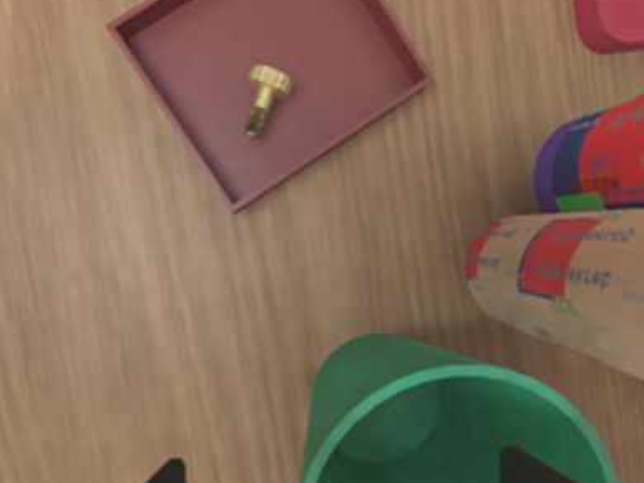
When the tray at <281, 24> and the can at <618, 289> are compared by camera distance, the farther is the tray.
Checking the bolt at <268, 90> against the point at <502, 409>, the one with less depth is the point at <502, 409>.
The camera sees the cup at <427, 453> at a depth of 8.4 inches.
The range from the camera to the point at <45, 435> is 8.0 inches.
The distance between the lens and the point at <439, 47> is 8.7 inches.
In the real scene, the bolt at <268, 90> and the tray at <281, 24> are separated by 1.5 inches, point to point.
